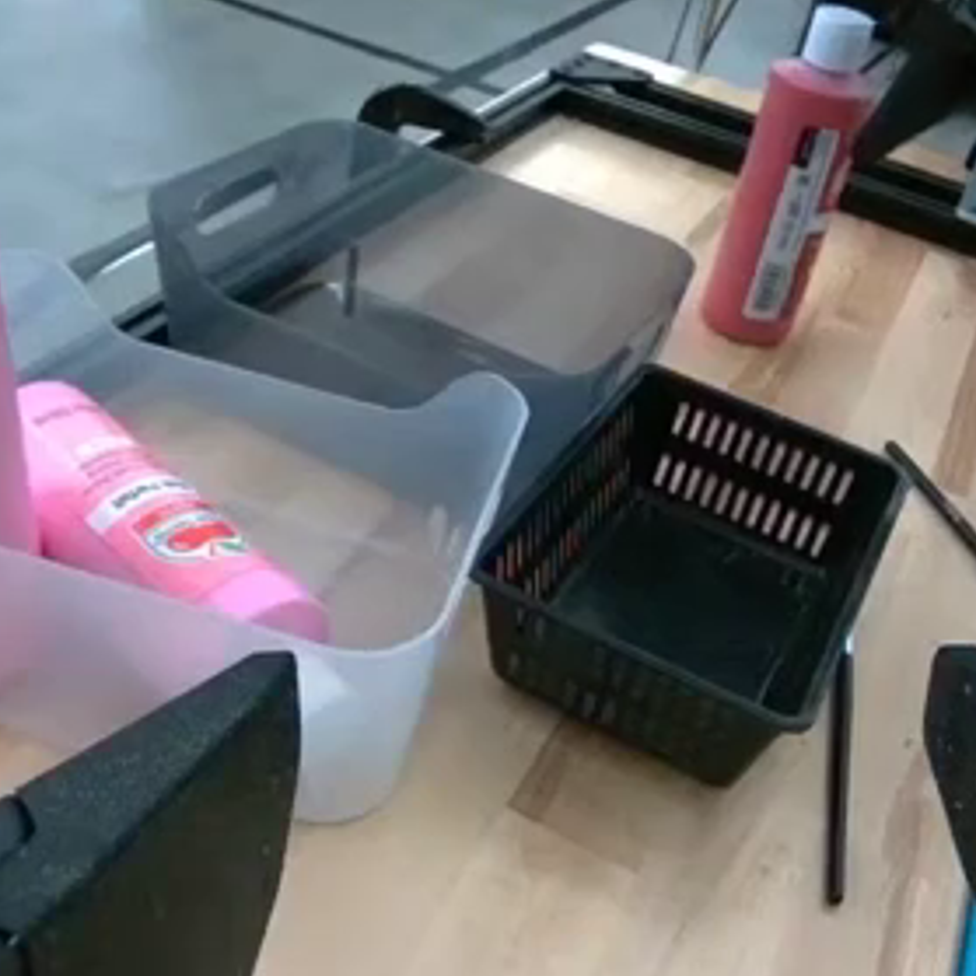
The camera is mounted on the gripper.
Question: To spot the pink bottle @ <820, 103> near the end of an edge-to-edge sweep of the photo, should the sweep begin at the left or right edge?
Answer: left

Question: If something struck the black basket @ <680, 561> on its right as seen in the photo, would the black basket @ <680, 561> move toward the edge or the middle of the frame?
Answer: the middle

